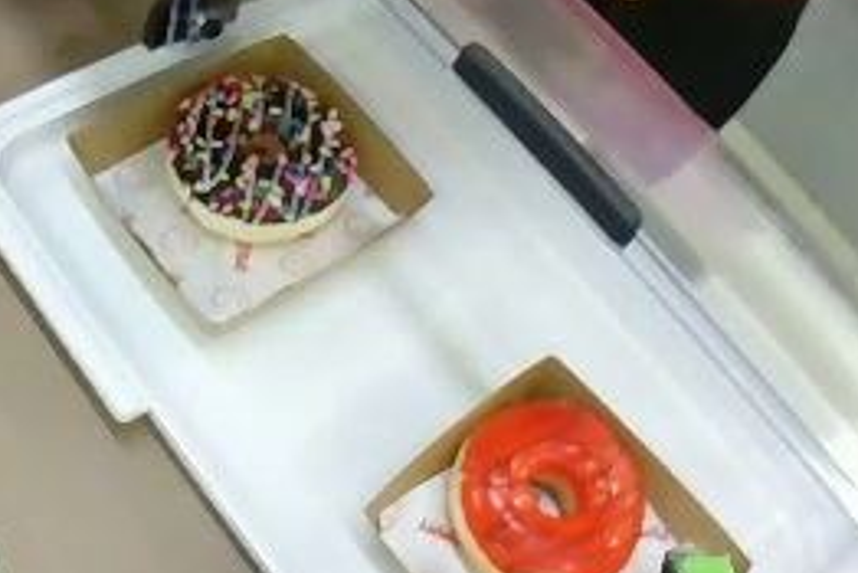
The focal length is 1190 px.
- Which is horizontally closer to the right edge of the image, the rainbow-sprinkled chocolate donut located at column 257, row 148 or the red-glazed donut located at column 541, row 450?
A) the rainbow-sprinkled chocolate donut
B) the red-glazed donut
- B
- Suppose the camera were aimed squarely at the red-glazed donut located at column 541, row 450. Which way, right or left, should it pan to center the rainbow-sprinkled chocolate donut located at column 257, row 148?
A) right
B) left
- B
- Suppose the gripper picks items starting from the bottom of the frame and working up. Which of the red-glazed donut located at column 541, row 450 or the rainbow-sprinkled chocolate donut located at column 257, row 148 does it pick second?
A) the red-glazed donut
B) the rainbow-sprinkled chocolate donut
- B
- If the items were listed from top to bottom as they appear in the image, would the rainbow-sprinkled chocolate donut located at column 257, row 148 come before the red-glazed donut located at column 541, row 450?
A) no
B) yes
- B
